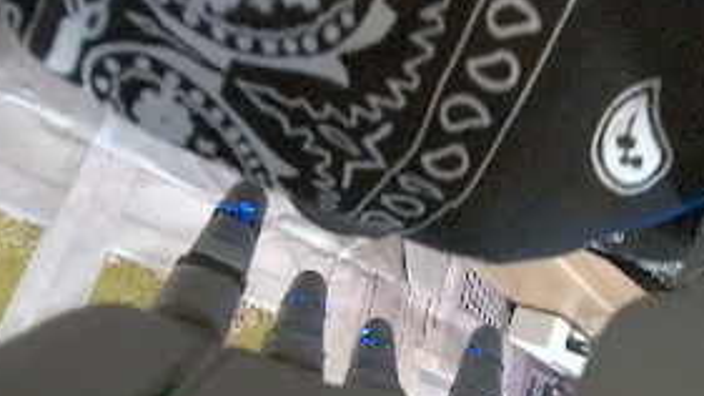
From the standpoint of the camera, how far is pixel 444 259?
0.642 metres

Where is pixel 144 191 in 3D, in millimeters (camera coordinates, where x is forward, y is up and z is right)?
(447, 2, -147)

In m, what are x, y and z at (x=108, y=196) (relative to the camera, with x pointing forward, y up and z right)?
(0.433, -0.002, -0.166)

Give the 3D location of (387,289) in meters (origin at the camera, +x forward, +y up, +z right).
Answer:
(0.568, -0.088, 0.039)

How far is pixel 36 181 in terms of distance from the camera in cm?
40.9

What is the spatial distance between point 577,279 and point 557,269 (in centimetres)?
2.2

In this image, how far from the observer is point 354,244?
0.550 m

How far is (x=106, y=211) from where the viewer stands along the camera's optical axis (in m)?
0.433

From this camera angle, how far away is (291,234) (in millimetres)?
508

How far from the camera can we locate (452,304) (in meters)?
0.642

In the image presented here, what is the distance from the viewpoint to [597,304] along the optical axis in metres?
0.560

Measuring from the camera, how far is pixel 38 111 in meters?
0.409

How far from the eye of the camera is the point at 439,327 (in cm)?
62.2
